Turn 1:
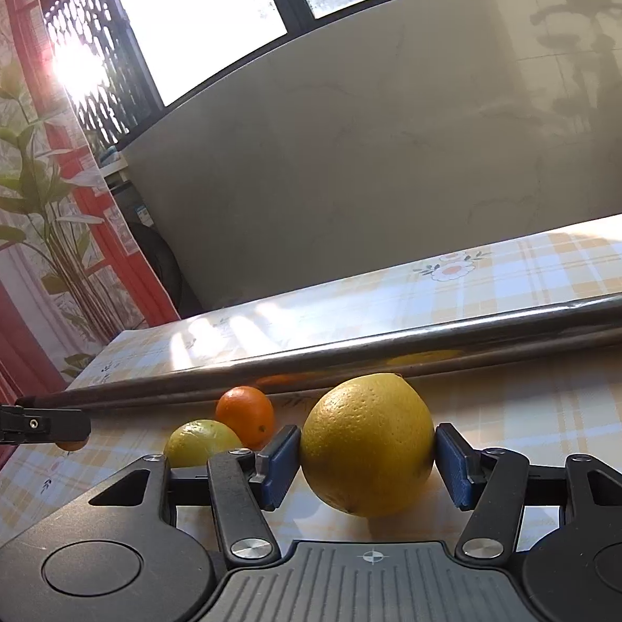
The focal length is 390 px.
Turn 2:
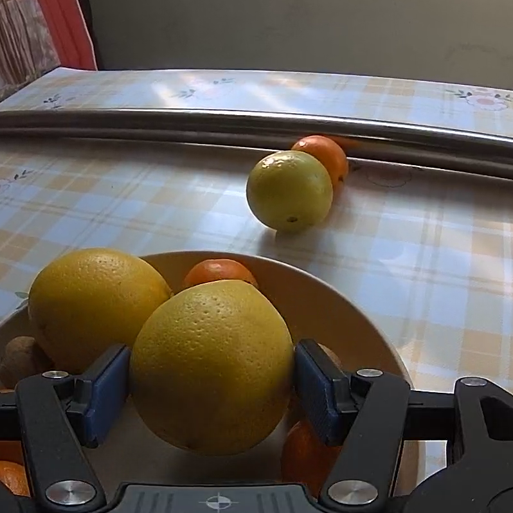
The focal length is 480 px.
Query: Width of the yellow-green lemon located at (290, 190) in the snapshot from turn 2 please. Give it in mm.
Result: Around 49 millimeters.
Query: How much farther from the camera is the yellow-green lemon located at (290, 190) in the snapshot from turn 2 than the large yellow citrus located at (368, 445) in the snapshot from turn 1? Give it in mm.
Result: 137 millimeters.
